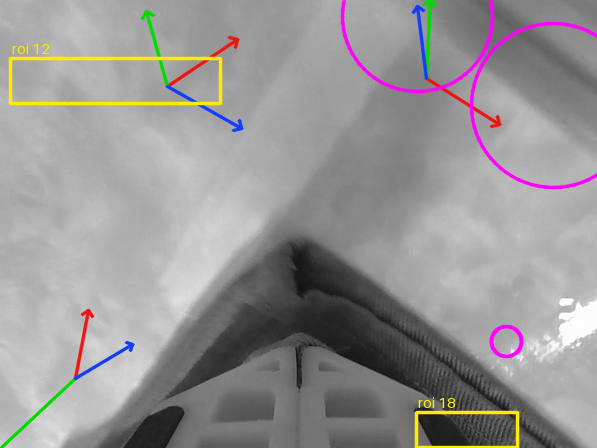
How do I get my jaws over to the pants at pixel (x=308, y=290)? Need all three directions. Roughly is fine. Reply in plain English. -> 0 cm to the right, 0 cm up and 3 cm forward to get there.
